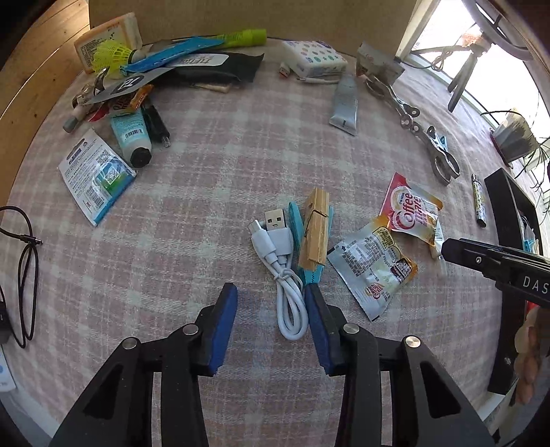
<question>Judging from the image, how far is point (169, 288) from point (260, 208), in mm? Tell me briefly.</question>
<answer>As the crow flies, point (169, 288) to point (260, 208) is 92mm.</answer>
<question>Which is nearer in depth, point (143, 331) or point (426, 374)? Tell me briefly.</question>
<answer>Between point (143, 331) and point (426, 374), the one that comes first in depth is point (426, 374).</answer>
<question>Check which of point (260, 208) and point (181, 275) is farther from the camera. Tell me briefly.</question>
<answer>Of point (260, 208) and point (181, 275), the camera is farther from point (260, 208).</answer>
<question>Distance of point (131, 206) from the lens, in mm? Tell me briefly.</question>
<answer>Point (131, 206) is at a depth of 151mm.</answer>
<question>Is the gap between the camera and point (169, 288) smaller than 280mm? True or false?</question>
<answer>True</answer>
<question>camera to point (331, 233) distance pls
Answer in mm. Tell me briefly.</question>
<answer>The depth of point (331, 233) is 165mm.</answer>
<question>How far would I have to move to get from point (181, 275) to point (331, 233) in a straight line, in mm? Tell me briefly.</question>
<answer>distance from point (181, 275) to point (331, 233) is roughly 118mm</answer>
